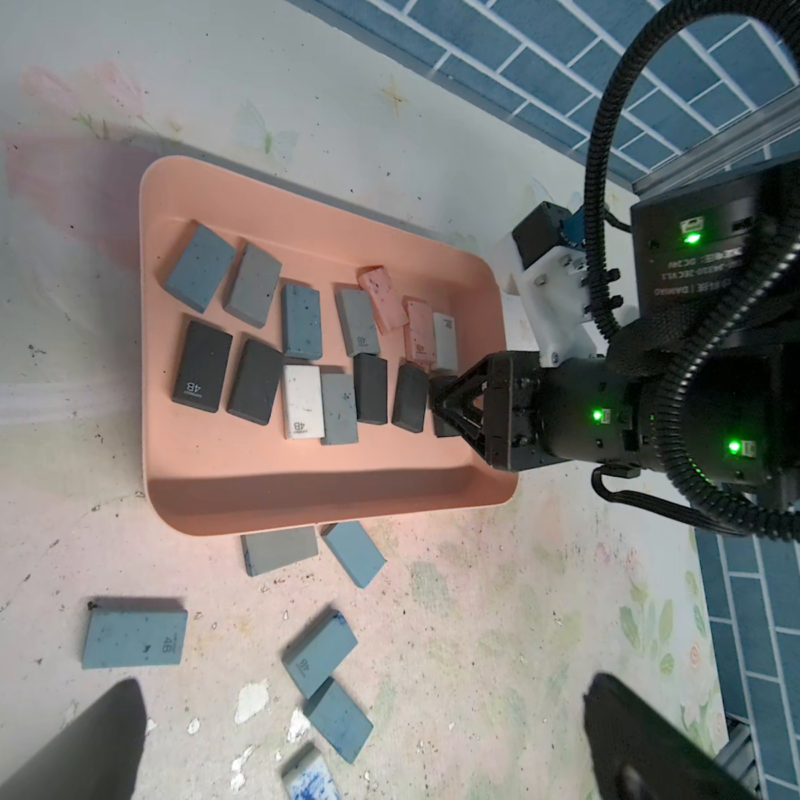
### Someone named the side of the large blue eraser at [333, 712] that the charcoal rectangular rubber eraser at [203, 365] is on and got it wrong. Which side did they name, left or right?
Right

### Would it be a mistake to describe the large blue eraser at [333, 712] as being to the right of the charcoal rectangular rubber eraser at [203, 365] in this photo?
No

